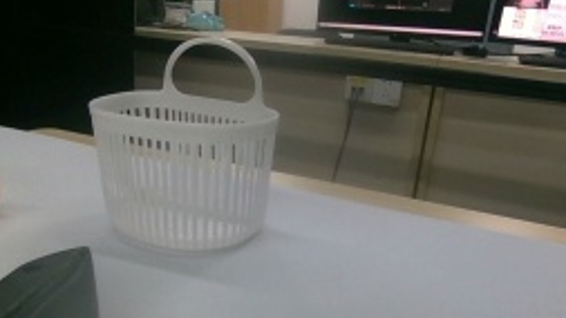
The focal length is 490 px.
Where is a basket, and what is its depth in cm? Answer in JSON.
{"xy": [184, 144], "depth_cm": 31.1}
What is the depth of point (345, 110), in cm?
151.9
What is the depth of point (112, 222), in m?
0.374
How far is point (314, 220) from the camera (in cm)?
41.6
